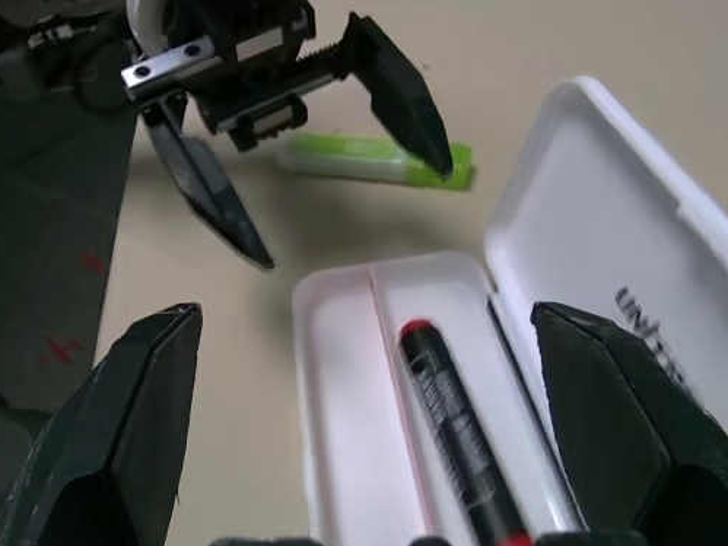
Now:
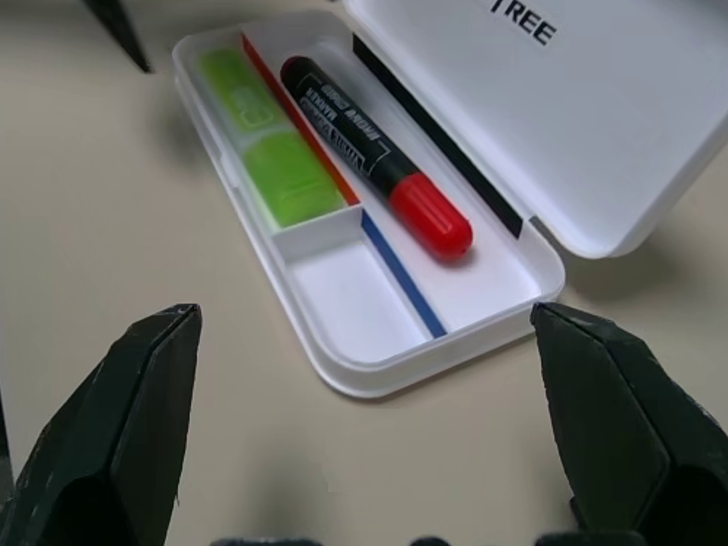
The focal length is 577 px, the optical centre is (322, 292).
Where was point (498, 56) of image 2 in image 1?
hidden
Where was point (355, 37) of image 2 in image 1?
[489, 298]
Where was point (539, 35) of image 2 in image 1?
hidden
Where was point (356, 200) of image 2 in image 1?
out of view
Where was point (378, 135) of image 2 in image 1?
[484, 463]
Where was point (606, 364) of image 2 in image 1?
on the gripper
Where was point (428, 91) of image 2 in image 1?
hidden
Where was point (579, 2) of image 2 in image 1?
out of view
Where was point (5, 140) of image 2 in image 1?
hidden
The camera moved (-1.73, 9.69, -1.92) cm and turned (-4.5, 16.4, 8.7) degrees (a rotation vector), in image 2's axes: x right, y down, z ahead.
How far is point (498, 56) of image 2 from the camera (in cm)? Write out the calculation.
Match in image 1: hidden, so can't triangulate
Depth by eye ~ 20.8 cm
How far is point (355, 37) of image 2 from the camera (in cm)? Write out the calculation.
Match in image 1: (489, 298)
Lens distortion: small
Corrected for the turn = (489, 298) rotated by (4.5, -16.4, -8.7) degrees = (316, 241)
Shift in y = 241 - 37 = 204 px
Pixels from centre = 241 - 292 = -51 px
Depth = (focal length * move down - pixels from centre * move ahead) / shift = (577 * 9.69 - (-51) * (-1.92)) / 204 = (5591.13 - 97.92) / 204 = 5493.21 / 204 = 26.9 cm
